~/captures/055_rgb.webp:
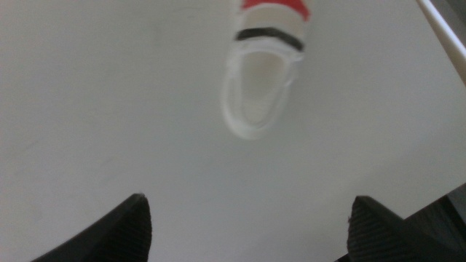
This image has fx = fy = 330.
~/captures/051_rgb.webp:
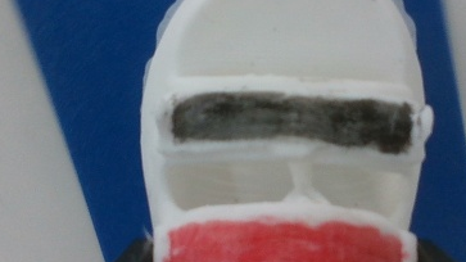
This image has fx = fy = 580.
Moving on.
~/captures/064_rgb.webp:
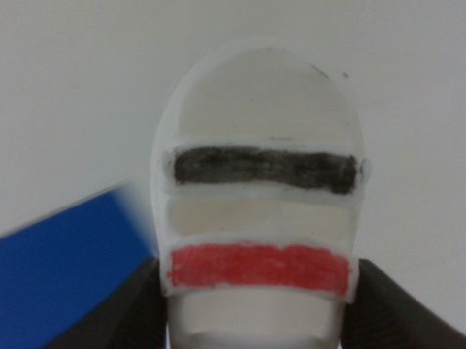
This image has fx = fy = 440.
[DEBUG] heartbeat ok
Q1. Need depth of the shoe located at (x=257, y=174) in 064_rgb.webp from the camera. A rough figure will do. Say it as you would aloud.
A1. ten centimetres

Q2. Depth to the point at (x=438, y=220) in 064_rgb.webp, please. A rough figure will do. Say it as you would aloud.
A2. twenty-one centimetres

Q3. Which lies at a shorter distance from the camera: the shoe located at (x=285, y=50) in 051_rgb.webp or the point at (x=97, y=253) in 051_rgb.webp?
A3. the shoe located at (x=285, y=50) in 051_rgb.webp

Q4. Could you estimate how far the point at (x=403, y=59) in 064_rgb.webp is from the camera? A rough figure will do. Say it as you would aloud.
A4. twenty centimetres

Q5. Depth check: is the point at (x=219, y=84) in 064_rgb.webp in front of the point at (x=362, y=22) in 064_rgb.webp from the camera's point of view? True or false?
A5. true

